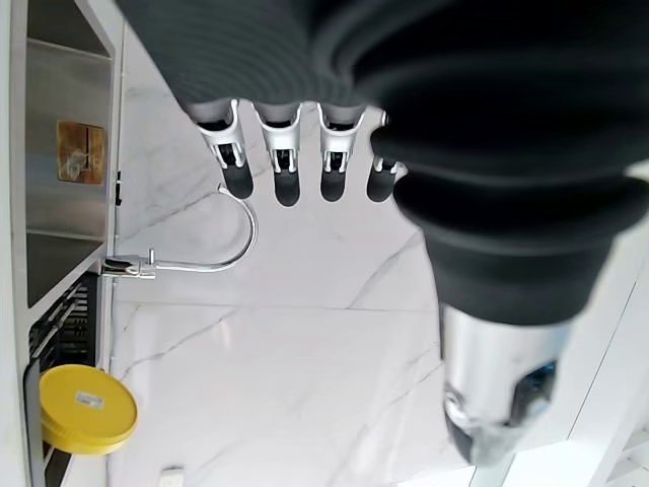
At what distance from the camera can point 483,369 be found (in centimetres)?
7.9

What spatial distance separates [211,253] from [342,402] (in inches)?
28.05

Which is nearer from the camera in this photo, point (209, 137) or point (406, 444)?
point (209, 137)

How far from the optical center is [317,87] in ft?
0.248

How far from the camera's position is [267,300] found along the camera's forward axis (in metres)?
0.957

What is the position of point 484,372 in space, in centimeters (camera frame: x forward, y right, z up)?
(8.0, 3.9, -2.8)

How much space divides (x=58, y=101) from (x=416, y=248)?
954 millimetres

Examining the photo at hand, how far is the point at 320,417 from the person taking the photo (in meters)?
1.145

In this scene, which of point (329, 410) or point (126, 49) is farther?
point (329, 410)

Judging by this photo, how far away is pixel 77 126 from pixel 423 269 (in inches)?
38.68

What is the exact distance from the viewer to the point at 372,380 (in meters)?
1.173

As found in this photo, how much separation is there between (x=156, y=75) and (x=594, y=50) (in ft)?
2.906

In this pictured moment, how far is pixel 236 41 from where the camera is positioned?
6.8 cm

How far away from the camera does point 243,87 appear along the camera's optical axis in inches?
3.28

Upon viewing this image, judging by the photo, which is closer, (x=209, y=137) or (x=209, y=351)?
(x=209, y=137)

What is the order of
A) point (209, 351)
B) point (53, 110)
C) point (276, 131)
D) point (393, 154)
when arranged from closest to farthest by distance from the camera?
point (393, 154)
point (276, 131)
point (53, 110)
point (209, 351)

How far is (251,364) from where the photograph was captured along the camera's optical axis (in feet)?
3.272

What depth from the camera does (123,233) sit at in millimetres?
772

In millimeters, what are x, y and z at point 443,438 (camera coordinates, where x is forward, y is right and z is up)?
(1413, 510, -785)

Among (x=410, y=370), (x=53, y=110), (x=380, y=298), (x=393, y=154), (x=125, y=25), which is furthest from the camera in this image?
(x=410, y=370)

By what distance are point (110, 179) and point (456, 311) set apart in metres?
0.781

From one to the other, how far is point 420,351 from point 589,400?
1002mm

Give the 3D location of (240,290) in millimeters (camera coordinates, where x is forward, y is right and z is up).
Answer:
(922, -259, -82)
